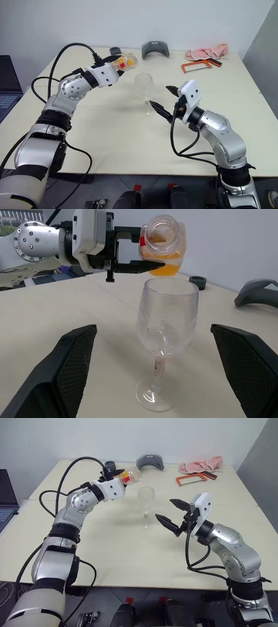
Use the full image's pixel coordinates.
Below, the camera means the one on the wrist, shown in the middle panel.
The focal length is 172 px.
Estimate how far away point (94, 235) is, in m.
0.172
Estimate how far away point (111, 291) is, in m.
0.578
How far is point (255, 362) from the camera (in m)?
0.066
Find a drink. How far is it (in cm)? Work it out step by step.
Location: (167, 268)
Edges: (140, 244), (185, 246)
Span in pixels = √((185 - 140)² + (246 - 244)²) = 45 px
Real span ≈ 5.6 cm
Distance = focal length · real span / span in pixels = 172 · 5.6 / 45 = 21.4 cm
